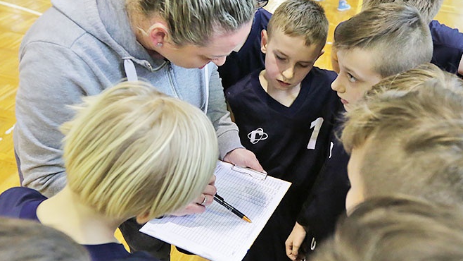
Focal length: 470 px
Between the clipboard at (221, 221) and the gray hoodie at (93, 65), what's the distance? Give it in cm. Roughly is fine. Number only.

41

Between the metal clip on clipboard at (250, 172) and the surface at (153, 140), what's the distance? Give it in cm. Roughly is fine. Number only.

43

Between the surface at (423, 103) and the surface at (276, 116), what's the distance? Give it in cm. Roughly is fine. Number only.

59

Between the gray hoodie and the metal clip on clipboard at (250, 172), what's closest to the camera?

gray hoodie

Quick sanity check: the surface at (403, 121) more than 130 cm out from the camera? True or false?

false

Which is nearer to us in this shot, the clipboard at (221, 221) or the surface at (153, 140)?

surface at (153, 140)

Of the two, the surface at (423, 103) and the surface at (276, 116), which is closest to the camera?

surface at (423, 103)

